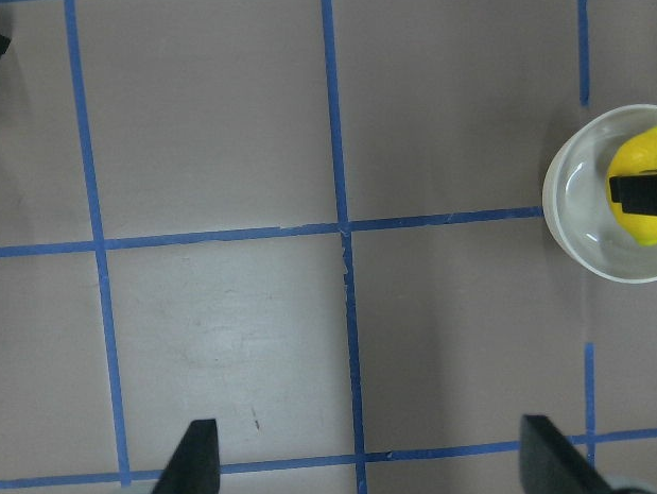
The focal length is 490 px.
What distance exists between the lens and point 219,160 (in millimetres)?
476

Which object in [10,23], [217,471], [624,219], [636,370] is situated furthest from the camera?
[636,370]

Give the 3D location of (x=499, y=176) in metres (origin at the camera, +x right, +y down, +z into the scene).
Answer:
(0.168, -0.069, 0.485)

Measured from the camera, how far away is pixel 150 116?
18.53 inches

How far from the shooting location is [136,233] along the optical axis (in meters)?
0.481

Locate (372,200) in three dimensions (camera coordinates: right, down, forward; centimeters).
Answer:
(4.3, -4.6, 48.4)

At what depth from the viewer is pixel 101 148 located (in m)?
0.472

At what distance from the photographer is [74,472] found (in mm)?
501

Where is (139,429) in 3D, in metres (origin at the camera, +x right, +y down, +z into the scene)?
(-0.192, 0.186, 0.499)

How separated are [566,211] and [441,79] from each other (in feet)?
0.588

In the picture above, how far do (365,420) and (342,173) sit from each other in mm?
251

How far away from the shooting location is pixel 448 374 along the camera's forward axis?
50.2cm

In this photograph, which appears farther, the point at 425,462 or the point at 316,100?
the point at 425,462

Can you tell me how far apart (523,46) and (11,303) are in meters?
0.559

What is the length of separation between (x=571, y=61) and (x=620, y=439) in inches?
15.33

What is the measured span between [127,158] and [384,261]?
269 millimetres

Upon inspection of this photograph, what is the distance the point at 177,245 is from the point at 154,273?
36mm

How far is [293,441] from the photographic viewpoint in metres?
0.504

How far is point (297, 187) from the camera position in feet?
1.578

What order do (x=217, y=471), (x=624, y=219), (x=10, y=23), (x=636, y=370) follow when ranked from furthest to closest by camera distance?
(x=636, y=370) > (x=10, y=23) > (x=624, y=219) > (x=217, y=471)

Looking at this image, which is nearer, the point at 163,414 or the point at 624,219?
the point at 624,219

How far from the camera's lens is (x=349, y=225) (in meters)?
0.486

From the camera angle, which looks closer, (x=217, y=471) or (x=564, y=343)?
(x=217, y=471)
